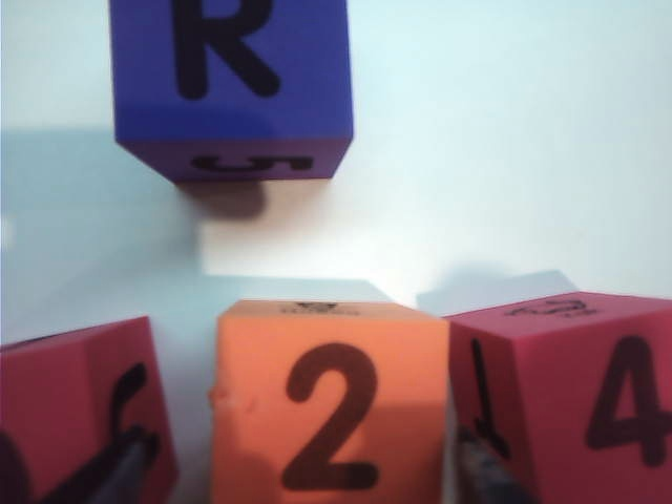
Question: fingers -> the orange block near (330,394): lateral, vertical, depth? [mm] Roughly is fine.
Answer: 6 mm right, 3 mm up, 11 mm forward

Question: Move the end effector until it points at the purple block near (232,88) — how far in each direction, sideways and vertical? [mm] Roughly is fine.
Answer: 15 mm left, 61 mm up

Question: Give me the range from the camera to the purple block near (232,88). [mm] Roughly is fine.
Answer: ~102 mm

